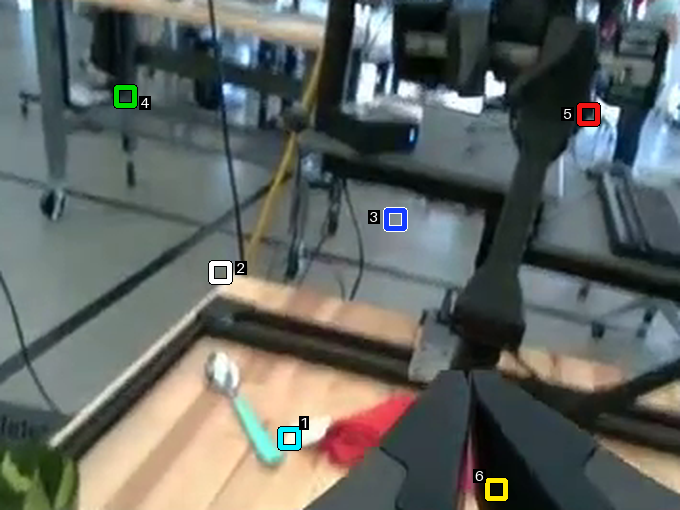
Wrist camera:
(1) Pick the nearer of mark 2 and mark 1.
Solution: mark 1
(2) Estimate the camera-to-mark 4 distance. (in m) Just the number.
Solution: 3.72
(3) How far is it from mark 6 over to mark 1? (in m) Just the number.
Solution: 0.64
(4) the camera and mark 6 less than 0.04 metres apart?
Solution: No.
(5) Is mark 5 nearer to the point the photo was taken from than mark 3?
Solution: Yes.
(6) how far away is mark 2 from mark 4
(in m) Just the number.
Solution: 1.48
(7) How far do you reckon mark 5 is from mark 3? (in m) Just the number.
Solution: 3.22
